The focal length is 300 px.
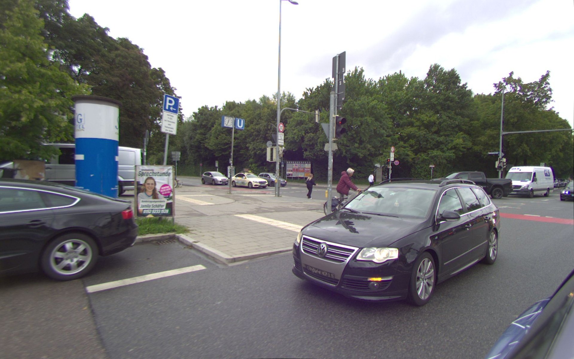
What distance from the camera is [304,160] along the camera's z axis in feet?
139

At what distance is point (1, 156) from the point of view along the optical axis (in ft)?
34.6

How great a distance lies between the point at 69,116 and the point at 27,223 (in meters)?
9.23

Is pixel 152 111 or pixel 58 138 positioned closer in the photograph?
pixel 58 138

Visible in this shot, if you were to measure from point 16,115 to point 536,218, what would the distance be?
19.0 m

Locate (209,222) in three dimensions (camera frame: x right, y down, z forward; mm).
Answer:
(-2141, 1279, 8574)

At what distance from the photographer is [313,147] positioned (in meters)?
40.0

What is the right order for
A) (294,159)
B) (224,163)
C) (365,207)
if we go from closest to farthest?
(365,207)
(294,159)
(224,163)

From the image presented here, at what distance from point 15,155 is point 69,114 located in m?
2.28

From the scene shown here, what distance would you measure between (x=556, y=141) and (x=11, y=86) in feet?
166

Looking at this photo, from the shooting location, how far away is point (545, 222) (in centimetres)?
1006

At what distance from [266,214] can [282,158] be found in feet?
112

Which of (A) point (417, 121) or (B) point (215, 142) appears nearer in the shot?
(A) point (417, 121)

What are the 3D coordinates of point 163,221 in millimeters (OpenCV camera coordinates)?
(-3011, 1100, 7483)

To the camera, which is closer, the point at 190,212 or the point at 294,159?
the point at 190,212

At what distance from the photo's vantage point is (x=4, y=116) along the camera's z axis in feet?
32.8

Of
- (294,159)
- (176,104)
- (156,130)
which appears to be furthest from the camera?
(294,159)

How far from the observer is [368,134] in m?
35.0

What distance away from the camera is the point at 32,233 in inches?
150

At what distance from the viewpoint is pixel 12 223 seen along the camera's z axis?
3.78 meters

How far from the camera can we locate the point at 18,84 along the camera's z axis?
10.4 metres

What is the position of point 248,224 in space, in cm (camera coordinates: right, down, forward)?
(-99, 133, 847)

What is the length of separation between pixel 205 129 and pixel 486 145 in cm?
4765
